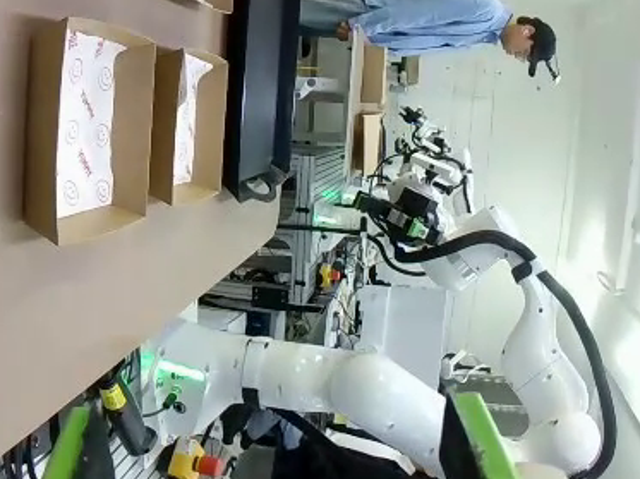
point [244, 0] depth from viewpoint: 69.9 cm
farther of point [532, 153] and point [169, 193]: point [532, 153]
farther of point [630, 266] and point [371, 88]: point [630, 266]
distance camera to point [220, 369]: 95.8 cm
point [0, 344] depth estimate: 35.2 cm
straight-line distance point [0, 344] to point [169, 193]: 22.5 cm
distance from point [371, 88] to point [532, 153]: 274.6 cm
